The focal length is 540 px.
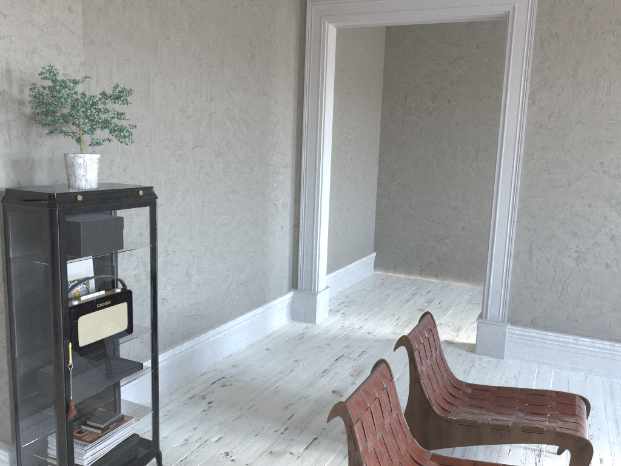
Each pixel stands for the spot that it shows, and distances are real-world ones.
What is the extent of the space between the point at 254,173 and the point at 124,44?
1.60 m

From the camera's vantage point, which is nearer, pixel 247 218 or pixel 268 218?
pixel 247 218

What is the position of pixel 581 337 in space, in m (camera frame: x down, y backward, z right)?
(0.82, -4.23, 1.95)

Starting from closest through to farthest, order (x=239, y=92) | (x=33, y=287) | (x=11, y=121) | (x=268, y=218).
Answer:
(x=33, y=287), (x=11, y=121), (x=239, y=92), (x=268, y=218)

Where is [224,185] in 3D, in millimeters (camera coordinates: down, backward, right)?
(-361, -4069, -826)

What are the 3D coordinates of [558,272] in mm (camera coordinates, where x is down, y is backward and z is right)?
(314, -4252, 1782)

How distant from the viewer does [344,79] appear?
5.90 metres

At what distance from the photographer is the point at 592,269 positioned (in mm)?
4151

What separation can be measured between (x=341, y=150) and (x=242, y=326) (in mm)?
2476

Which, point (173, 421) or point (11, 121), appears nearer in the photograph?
point (11, 121)

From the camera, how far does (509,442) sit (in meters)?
2.69

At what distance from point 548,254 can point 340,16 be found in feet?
8.76

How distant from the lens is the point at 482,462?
7.79ft

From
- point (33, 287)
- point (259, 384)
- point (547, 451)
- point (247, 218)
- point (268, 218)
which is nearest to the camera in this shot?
point (33, 287)

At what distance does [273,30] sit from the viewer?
4.47 meters

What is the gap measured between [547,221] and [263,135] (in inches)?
94.6

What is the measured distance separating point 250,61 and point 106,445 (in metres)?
2.94

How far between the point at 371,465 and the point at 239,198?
104 inches

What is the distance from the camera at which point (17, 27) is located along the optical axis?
226cm

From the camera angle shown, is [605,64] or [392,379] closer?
[392,379]

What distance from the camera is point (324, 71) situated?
4.83 m

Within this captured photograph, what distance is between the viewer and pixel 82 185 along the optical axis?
2.27 metres

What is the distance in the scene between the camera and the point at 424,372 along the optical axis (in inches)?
115
